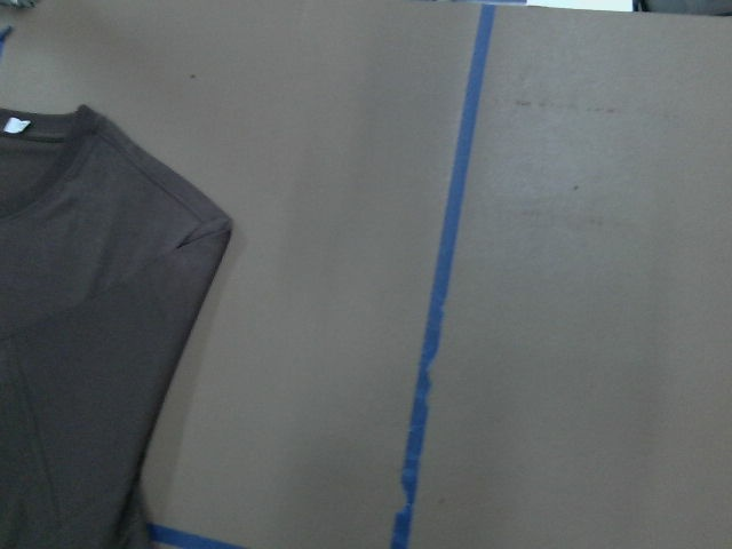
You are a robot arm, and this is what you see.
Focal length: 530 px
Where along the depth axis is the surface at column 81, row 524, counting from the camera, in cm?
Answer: about 34.3 cm
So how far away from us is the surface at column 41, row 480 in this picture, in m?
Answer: about 0.355 m
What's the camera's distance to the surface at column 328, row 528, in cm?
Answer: about 32.3 cm
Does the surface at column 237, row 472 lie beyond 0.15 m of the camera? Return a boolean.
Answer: true
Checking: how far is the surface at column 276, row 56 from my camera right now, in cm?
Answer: about 40.8 cm
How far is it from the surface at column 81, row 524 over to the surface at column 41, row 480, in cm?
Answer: about 4.3 cm
